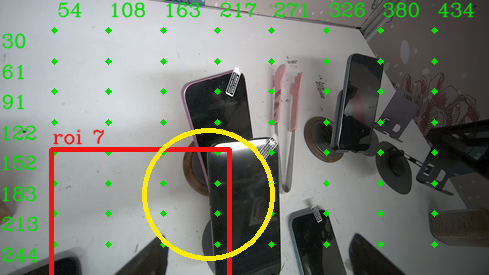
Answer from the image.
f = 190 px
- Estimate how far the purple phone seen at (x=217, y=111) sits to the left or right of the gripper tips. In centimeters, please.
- Left 4.0 centimetres
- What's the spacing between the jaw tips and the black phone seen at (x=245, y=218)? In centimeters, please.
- About 9.3 centimetres
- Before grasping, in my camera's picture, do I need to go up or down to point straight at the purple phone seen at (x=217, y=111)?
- Up
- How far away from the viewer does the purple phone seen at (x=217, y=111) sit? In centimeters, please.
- About 19.8 centimetres
